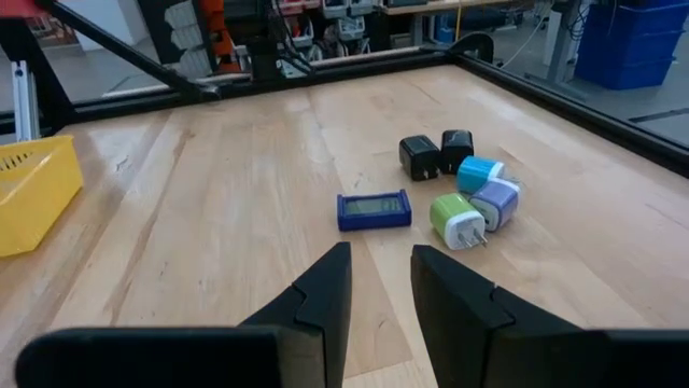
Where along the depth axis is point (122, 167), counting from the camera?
The depth is 44.2 cm.
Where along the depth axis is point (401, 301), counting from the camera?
The depth is 23.4 cm.
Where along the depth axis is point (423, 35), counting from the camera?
The depth is 266.1 cm.
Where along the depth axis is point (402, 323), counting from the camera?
The depth is 22.0 cm.
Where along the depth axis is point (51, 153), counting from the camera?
The depth is 35.5 cm.
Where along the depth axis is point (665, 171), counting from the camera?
The depth is 32.8 cm.
